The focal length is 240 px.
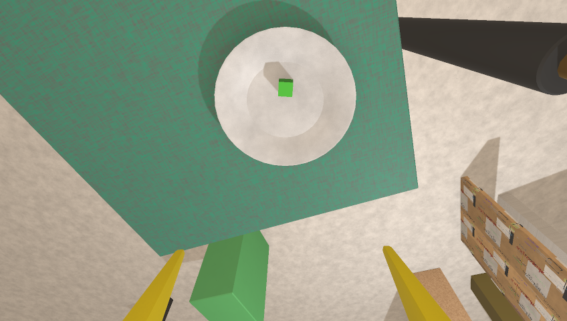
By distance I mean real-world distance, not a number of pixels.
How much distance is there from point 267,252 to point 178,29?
170.0 centimetres

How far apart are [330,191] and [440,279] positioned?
80.32 inches

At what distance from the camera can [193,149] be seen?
1.393ft

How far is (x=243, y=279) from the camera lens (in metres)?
1.329

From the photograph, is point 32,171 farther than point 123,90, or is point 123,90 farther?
point 32,171

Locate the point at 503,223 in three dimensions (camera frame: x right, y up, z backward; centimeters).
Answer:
(111.6, -32.1, -123.3)

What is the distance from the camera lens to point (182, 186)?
0.467 m

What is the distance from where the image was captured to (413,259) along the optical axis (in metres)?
1.934

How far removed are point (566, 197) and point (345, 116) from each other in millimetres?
2171

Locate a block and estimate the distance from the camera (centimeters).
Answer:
(285, 87), 34.3 centimeters

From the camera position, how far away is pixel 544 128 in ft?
4.403

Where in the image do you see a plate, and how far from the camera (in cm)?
[281,118], 38.8 cm

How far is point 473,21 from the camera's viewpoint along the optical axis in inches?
19.09

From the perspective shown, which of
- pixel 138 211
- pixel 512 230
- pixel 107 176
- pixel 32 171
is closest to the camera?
pixel 107 176

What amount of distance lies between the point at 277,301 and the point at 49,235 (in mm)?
1927

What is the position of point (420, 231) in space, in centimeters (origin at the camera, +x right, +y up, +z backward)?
(100.2, -51.4, -176.9)

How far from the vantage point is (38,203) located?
5.485 feet

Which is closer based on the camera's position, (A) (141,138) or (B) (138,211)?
(A) (141,138)

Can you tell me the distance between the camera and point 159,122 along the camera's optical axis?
39.8 centimetres
